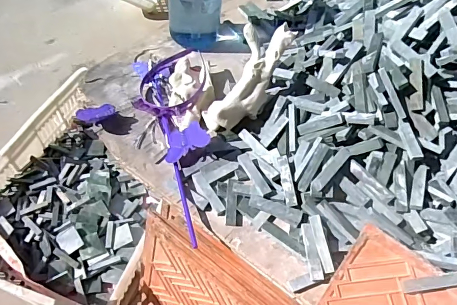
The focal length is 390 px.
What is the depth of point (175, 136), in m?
0.51
